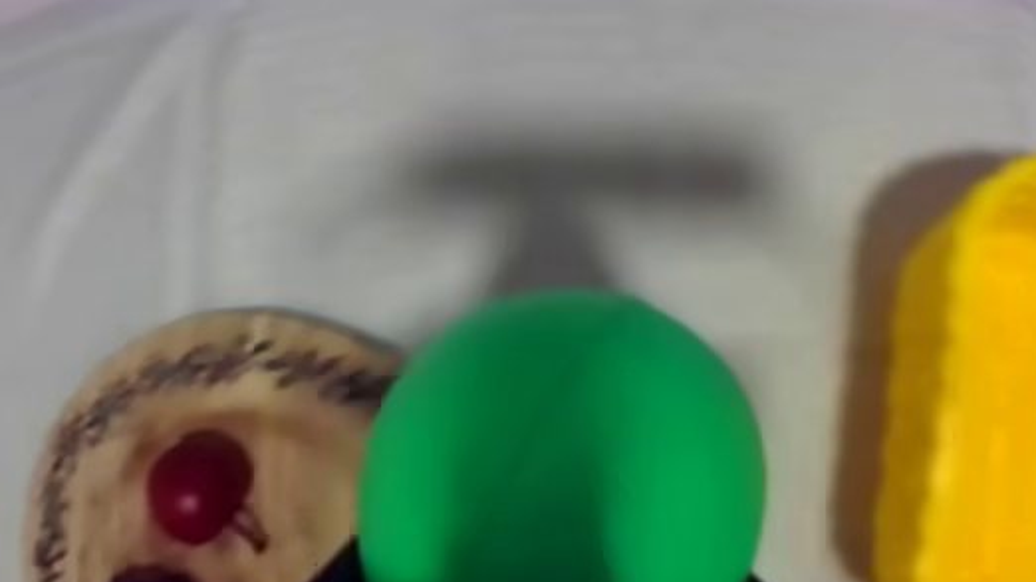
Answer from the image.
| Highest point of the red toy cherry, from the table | 58 mm. |
